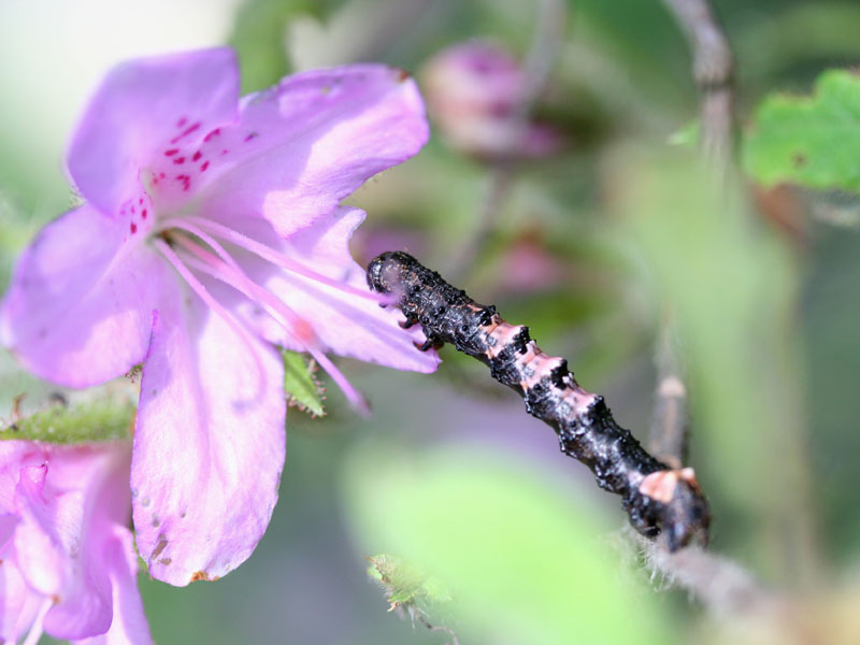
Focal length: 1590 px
**Find the distance between the flower petal @ (204,444) and the camera. Use cm.**
around 11.4 centimetres

**The pink flower @ (484,103) or the brown twig @ (669,401): which one is nearer the camera?**
the brown twig

**Is the caterpillar body segment more than 5 centimetres from where the picture was taken? Reply YES or NO.**
YES

